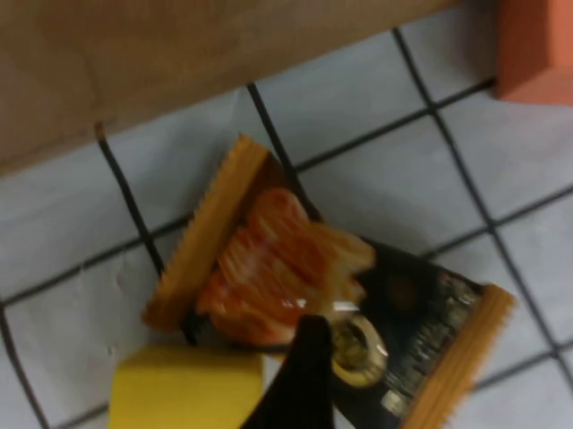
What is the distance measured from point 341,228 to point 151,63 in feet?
0.26

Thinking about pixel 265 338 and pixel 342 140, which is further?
pixel 342 140

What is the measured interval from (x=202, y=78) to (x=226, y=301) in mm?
66

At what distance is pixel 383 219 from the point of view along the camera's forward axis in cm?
17.6

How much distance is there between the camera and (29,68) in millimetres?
114

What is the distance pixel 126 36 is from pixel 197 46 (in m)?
0.02

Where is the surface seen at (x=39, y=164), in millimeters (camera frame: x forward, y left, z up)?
(176, 79, 18)

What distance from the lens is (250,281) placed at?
0.15 metres

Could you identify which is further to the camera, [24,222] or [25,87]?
[24,222]

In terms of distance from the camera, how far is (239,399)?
134 mm

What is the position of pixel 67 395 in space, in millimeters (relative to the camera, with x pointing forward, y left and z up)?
(170, 67, -55)

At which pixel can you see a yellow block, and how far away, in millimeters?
(188, 389), 135 millimeters

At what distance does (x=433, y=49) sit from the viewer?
181mm

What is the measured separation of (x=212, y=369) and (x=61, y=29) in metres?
0.08

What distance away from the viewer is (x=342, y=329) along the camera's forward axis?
14.9 centimetres

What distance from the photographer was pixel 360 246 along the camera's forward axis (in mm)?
149

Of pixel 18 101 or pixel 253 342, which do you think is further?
pixel 253 342

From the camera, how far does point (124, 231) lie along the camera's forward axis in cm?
17.5
